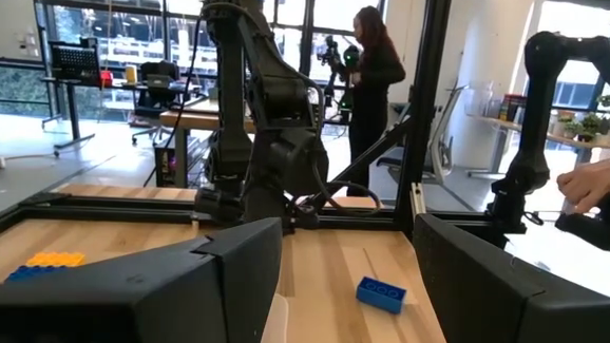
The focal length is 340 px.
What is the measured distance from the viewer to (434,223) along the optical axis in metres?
0.09

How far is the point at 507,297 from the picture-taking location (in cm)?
6.0

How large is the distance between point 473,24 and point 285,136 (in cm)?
462.8

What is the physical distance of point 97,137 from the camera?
4175 millimetres

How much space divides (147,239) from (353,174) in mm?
398

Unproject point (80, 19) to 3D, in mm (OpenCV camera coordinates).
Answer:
(-2567, -1741, 3958)

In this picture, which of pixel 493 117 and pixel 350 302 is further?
pixel 493 117

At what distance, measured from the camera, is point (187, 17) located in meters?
4.07

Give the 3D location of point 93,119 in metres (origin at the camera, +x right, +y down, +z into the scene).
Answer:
(-2.510, -0.614, 4.110)

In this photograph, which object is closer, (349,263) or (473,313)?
(473,313)

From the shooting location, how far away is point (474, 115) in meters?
3.98

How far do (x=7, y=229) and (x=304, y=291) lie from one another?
527 mm

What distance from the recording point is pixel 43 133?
4046mm

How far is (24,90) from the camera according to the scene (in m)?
4.09

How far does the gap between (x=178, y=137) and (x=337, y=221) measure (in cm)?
147.8

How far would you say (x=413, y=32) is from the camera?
4314mm

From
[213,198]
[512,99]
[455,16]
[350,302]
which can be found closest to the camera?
[350,302]

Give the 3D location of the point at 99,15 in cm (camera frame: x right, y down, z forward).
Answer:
(-235.9, -179.7, 396.8)

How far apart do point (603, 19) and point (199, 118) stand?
5.38 meters

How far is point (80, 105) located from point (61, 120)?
0.44 meters

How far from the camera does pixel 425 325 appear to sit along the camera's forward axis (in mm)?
452

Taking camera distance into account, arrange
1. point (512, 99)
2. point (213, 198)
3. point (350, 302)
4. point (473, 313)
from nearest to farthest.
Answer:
point (473, 313) < point (350, 302) < point (213, 198) < point (512, 99)

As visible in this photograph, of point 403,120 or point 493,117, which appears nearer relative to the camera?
point 403,120
